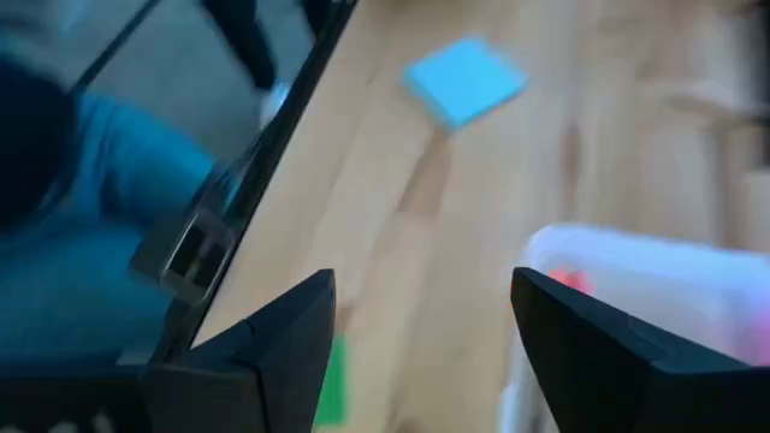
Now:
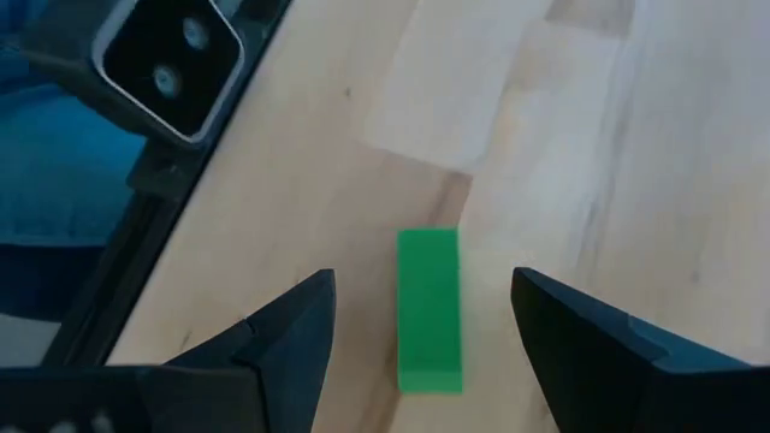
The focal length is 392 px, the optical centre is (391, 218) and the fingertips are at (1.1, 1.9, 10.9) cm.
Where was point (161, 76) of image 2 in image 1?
[191, 270]
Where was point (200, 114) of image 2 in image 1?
[206, 285]
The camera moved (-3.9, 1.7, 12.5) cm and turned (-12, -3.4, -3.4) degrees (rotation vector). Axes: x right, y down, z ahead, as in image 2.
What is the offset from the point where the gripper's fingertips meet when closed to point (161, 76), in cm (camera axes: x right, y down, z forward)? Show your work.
Same point in image 1: (191, 270)
Lens distortion: small
Corrected for the turn = (191, 270) rotated by (12, 3.4, 3.4) degrees = (220, 176)
Disparity in y = 176 − 76 = 100 px
Pixels from centre = 176 − 218 = -42 px
Depth = (focal length × move down − pixels from centre × move ahead) / disparity = (392 × 1.7 − (-42) × 12.5) / 100 = (666.4 − (-525)) / 100 = 1191.4 / 100 = 11.9 cm
Right of the camera = (x − centre x) × depth / focal length = (161 − 391) × 11.9 / 392 = -7.0 cm
Down from the camera = (y − centre y) × depth / focal length = (76 − 218) × 11.9 / 392 = -4.3 cm
From the fingertips = (right, down, depth) − fingertips = (-7.0, -4.3, 11.9) − (1.1, 1.9, 10.9) = (-8.1, -6.2, 1.0) cm
Would closing now pinch that exact spot? no
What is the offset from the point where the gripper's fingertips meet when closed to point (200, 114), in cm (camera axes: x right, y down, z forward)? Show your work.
Same point in image 1: (206, 285)
Lens distortion: small
Corrected for the turn = (206, 285) rotated by (12, 3.4, 3.4) degrees = (234, 192)
Disparity in y = 192 − 114 = 78 px
Pixels from centre = 192 − 218 = -26 px
Depth = (focal length × move down − pixels from centre × move ahead) / disparity = (392 × 1.7 − (-26) × 12.5) / 78 = (666.4 − (-325)) / 78 = 991.4 / 78 = 12.7 cm
Right of the camera = (x − centre x) × depth / focal length = (200 − 391) × 12.7 / 392 = -6.2 cm
Down from the camera = (y − centre y) × depth / focal length = (114 − 218) × 12.7 / 392 = -3.4 cm
From the fingertips = (right, down, depth) − fingertips = (-6.2, -3.4, 12.7) − (1.1, 1.9, 10.9) = (-7.3, -5.3, 1.8) cm
Would closing now pinch that exact spot? no
